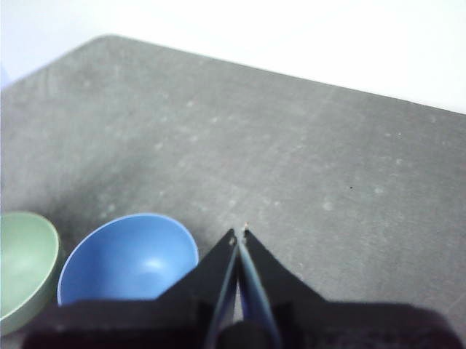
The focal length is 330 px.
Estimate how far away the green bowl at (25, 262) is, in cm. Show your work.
True size: about 13.1 cm
Edges: (29, 319), (31, 212)
Apparent size = sqrt((31 - 29)^2 + (319 - 212)^2) = 107 px
Distance from the camera = focal length * true size / apparent size = 330 * 13.1 / 107 = 40.4 cm
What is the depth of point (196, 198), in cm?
52.1
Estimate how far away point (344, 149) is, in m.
0.593
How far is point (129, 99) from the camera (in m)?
0.729
